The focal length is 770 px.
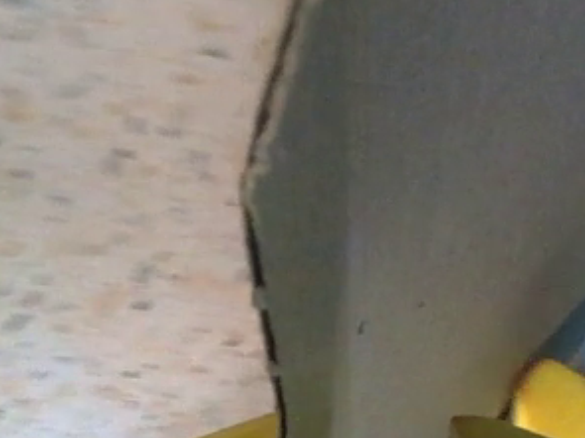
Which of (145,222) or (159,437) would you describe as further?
(159,437)

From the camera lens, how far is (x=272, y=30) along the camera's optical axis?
102mm

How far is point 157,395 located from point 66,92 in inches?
2.48

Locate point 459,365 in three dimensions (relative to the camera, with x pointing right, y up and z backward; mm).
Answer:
(42, -37, -194)

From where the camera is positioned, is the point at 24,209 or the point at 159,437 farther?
the point at 159,437

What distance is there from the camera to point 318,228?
12.3 cm

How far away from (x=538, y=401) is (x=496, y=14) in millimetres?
138

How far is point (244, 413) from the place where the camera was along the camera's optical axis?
156 millimetres

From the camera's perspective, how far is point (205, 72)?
9.9 centimetres

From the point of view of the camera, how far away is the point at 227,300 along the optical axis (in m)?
0.131

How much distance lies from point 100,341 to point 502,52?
8.0 cm

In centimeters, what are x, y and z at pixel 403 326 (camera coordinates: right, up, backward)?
(2.3, -2.2, -15.9)

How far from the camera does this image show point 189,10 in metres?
0.092

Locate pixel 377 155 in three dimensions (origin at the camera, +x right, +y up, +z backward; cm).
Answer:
(1.4, 1.0, -12.2)

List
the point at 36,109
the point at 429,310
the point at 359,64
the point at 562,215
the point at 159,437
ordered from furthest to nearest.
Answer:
the point at 562,215
the point at 429,310
the point at 159,437
the point at 359,64
the point at 36,109

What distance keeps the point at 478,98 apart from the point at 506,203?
3.8cm

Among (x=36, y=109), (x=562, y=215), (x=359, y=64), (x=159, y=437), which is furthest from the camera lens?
(x=562, y=215)

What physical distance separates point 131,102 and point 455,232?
0.261 feet

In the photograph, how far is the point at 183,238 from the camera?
11.5 cm

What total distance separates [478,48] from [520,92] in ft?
0.070

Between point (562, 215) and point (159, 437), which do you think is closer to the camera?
point (159, 437)

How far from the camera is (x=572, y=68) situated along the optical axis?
14.9 centimetres

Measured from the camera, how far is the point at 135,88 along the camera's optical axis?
0.308 ft
